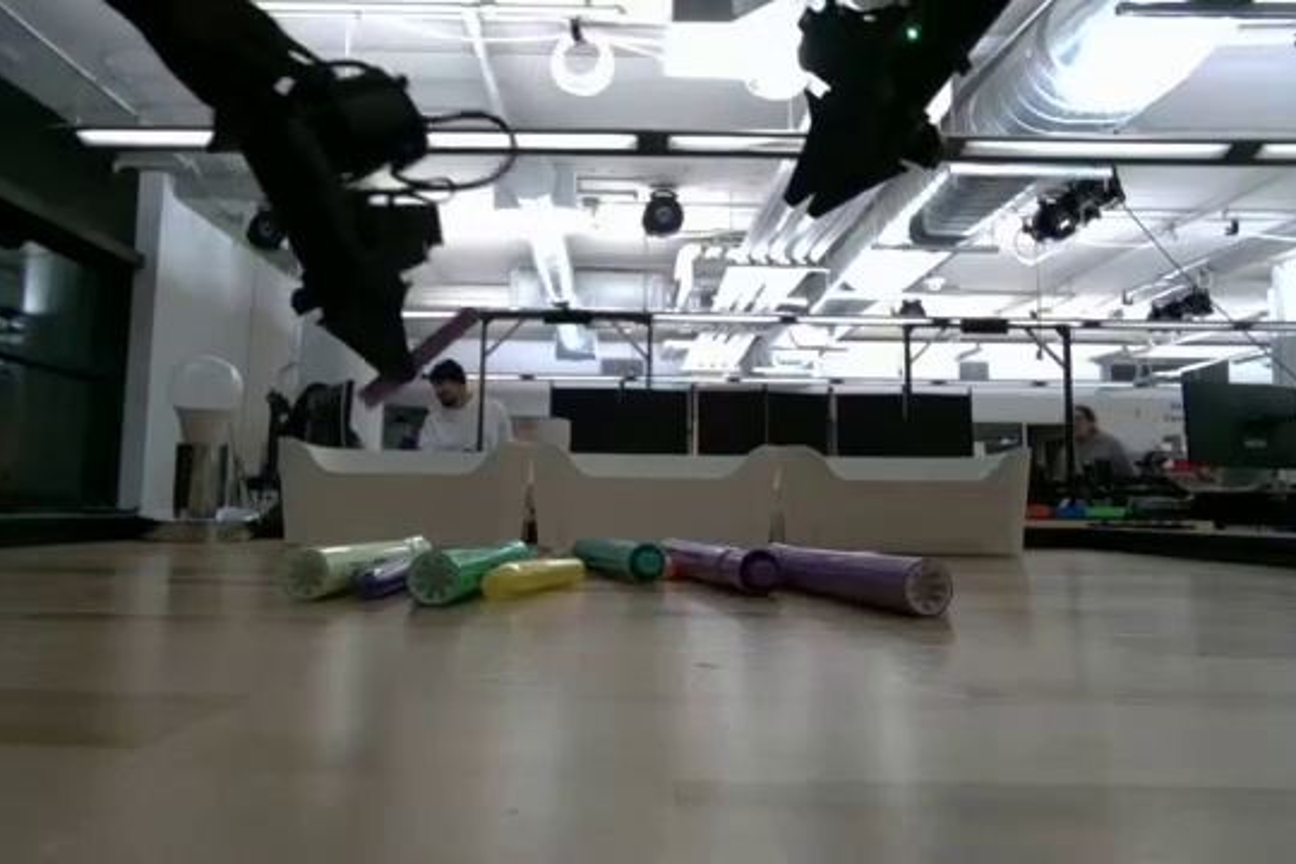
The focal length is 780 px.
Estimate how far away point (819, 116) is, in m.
0.55
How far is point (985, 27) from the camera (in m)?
0.52
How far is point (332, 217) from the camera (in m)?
0.56
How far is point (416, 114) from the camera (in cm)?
60.9
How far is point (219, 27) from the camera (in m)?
0.52
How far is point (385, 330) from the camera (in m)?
0.59
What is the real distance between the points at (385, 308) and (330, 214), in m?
0.08
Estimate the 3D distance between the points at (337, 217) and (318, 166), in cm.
3.6
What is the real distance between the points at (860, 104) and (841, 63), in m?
0.03
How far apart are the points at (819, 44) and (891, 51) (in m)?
0.07
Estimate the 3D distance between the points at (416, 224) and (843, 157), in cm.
31.8
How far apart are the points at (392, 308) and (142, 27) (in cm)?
24.1
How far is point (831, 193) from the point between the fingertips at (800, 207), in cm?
3.0
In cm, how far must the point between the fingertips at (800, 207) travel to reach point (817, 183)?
3.9
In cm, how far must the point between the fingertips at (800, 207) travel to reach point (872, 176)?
5.8
